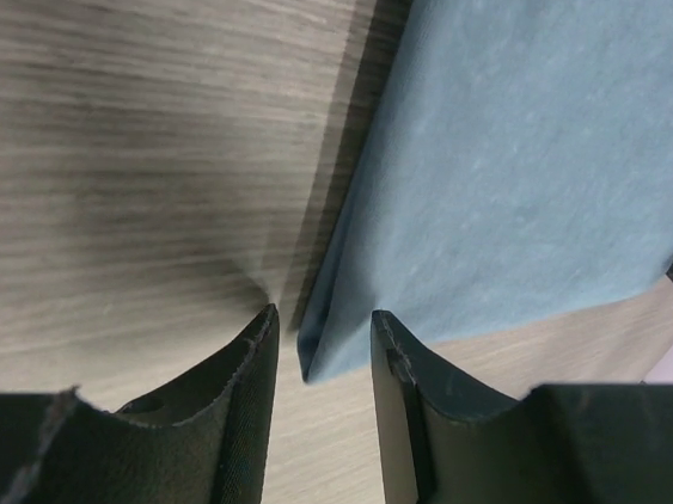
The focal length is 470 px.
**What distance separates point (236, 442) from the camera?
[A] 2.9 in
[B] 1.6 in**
A

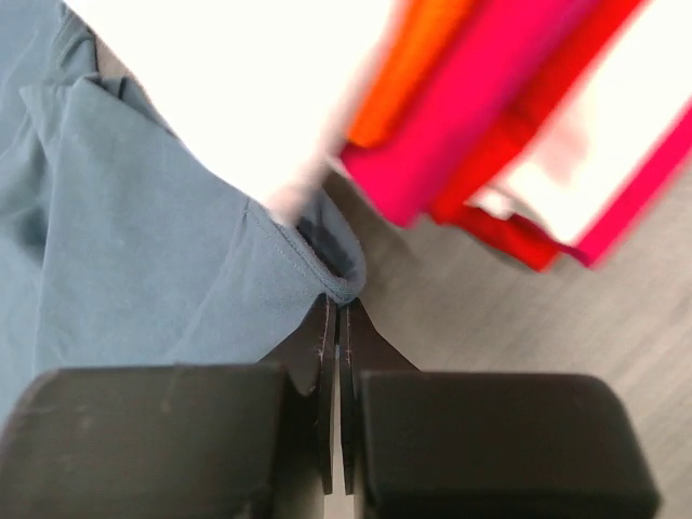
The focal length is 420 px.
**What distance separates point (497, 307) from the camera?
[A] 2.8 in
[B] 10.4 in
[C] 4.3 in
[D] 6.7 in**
D

